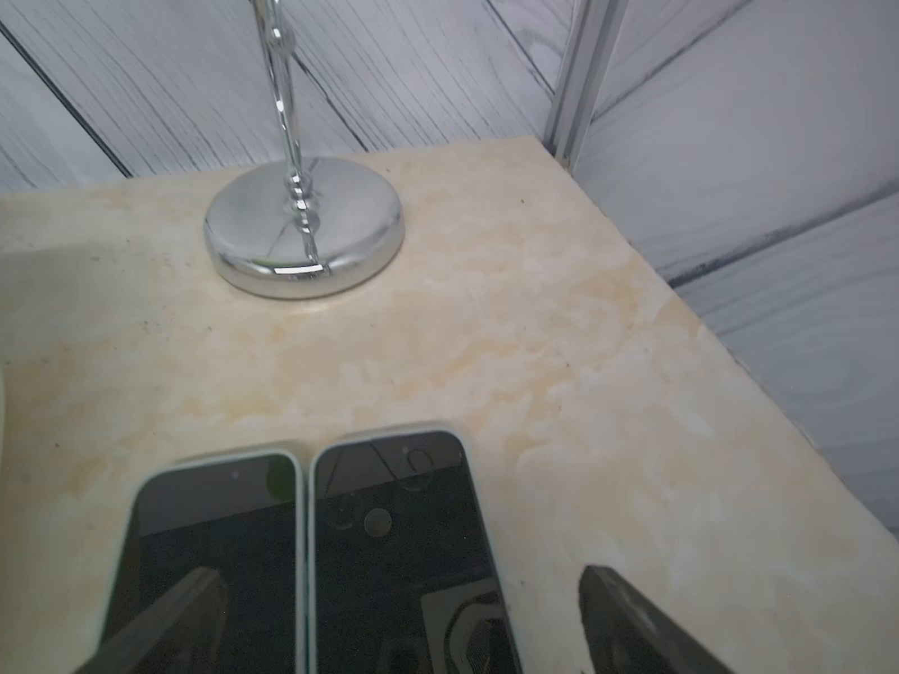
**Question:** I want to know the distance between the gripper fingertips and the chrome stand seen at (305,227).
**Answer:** 21.3 cm

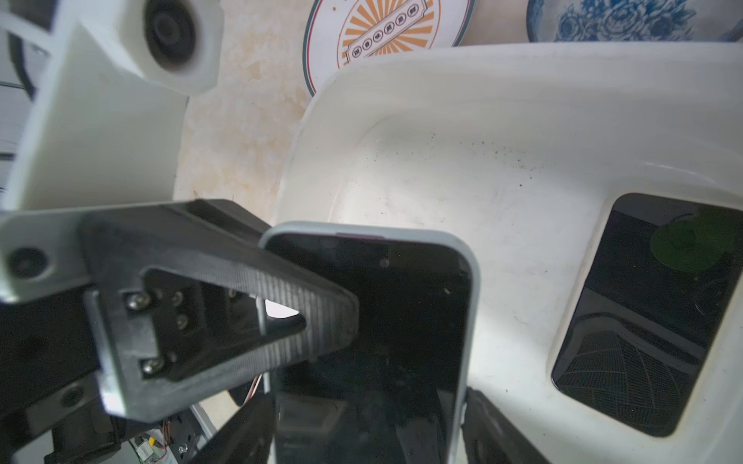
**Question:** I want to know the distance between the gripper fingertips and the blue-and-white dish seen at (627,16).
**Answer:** 29.3 cm

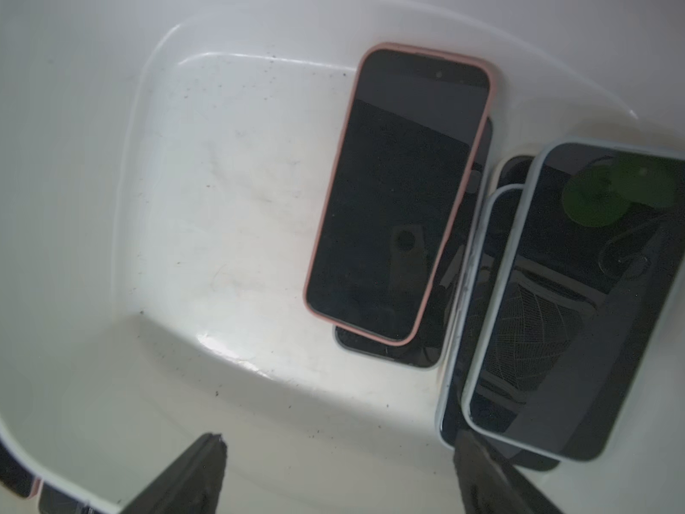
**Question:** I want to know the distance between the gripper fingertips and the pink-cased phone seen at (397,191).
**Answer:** 10.7 cm

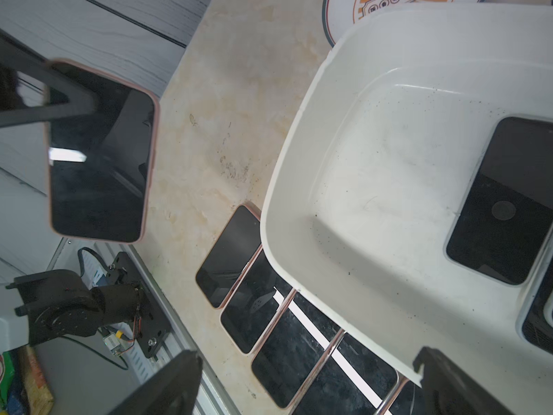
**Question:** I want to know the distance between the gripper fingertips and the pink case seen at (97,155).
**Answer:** 22.8 cm

